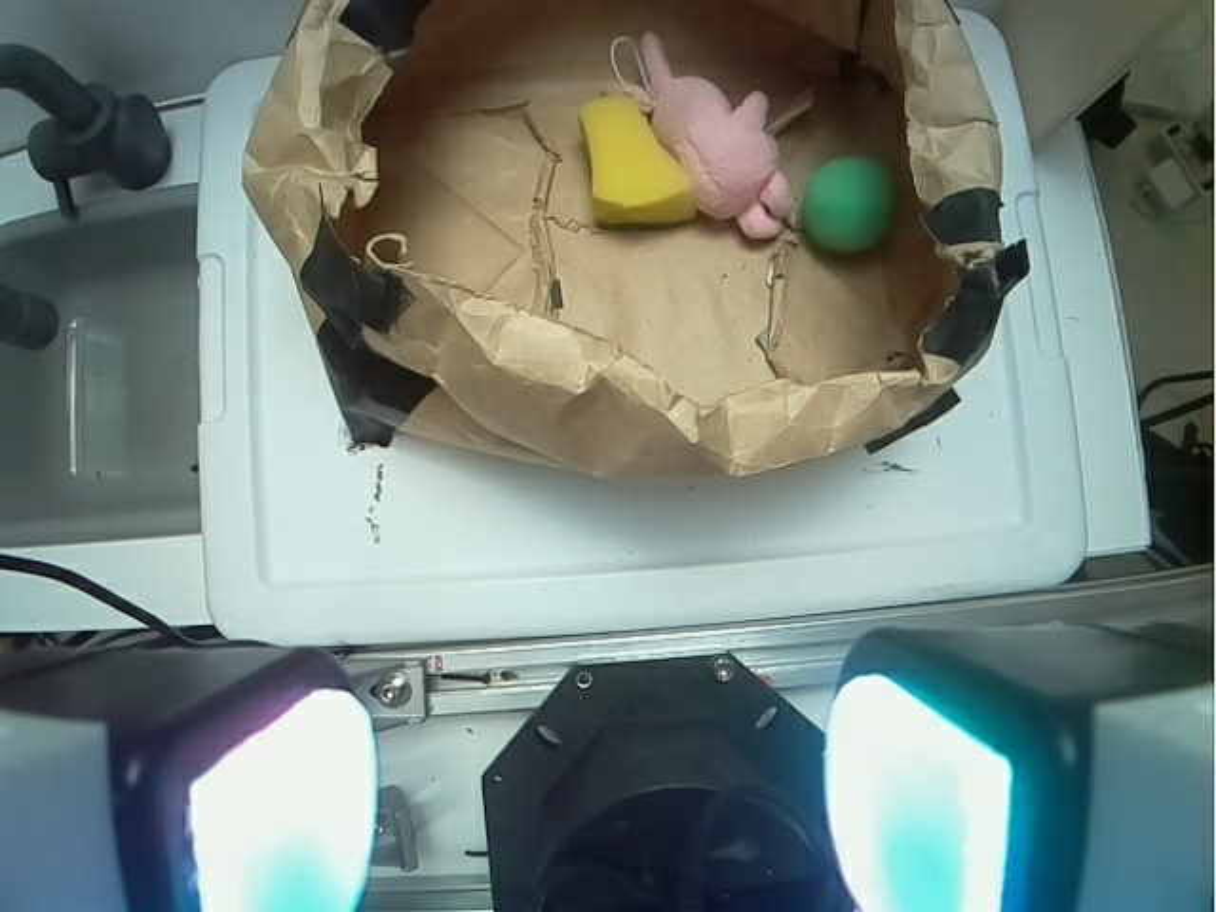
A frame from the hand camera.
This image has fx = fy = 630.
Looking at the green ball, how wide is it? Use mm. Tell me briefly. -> About 38 millimetres.
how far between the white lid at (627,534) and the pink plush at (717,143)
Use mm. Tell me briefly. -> About 173 millimetres.
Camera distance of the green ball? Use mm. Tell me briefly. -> Maybe 261 millimetres.
